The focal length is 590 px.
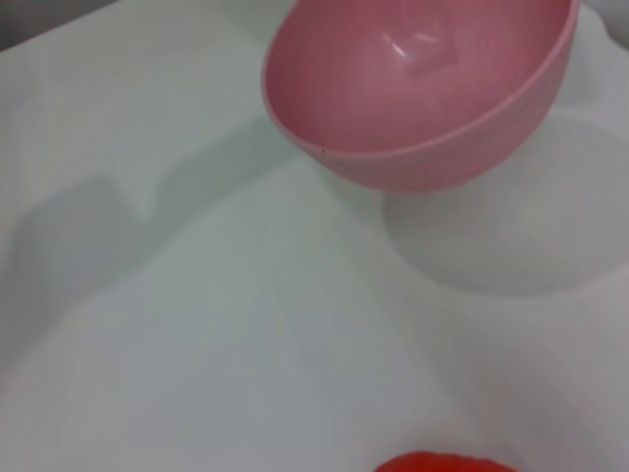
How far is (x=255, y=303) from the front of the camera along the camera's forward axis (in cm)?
38.6

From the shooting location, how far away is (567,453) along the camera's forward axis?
293 millimetres

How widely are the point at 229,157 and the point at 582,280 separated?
0.919 ft

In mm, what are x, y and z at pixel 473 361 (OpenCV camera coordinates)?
(84, 69, 332)

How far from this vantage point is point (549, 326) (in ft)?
1.099

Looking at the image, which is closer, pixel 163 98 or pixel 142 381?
pixel 142 381

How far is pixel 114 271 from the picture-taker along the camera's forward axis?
0.428 meters

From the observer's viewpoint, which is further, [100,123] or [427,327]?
[100,123]

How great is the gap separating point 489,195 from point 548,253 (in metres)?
0.058

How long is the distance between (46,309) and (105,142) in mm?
178

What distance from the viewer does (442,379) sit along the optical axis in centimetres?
32.9

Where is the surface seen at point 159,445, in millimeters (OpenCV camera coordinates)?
(-91, 118, 339)

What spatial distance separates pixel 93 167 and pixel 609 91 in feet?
1.366

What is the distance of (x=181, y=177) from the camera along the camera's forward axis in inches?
18.95

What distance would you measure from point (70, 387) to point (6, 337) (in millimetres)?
72

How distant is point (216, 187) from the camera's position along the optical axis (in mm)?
463

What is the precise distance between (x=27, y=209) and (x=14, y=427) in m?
0.192

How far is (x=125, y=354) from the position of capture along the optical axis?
0.384 metres

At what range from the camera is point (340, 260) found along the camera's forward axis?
39.4 centimetres

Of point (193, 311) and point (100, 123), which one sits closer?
point (193, 311)

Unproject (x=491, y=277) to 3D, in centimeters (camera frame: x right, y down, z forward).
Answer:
(10.3, 2.4, 36.1)
